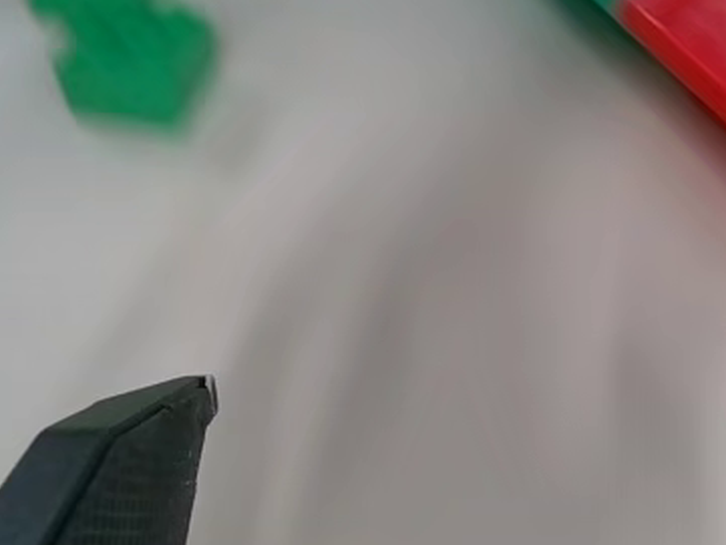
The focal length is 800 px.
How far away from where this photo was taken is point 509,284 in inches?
7.65

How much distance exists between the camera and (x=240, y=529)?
0.511 ft

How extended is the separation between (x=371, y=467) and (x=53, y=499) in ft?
0.336

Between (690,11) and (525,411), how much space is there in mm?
121

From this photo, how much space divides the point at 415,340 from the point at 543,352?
0.099 feet

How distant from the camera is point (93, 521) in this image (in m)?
0.070

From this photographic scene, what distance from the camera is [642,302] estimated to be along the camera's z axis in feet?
0.619

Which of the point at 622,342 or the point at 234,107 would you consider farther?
the point at 234,107

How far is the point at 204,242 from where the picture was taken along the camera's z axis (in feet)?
0.674

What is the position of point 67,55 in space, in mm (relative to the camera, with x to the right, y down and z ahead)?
(-78, -57, 226)

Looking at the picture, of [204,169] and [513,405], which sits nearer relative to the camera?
[513,405]

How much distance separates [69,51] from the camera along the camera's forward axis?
0.226m

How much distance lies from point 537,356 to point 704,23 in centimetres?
10.3

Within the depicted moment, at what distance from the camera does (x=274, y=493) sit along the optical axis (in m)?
0.161

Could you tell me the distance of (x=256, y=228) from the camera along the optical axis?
208 millimetres

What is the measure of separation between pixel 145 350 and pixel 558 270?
0.100 m

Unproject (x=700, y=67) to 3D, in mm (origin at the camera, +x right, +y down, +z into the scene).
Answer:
(89, -54, 204)

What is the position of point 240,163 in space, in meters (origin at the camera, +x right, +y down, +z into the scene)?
(-0.033, -0.029, 0.223)

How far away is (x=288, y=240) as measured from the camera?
0.675ft
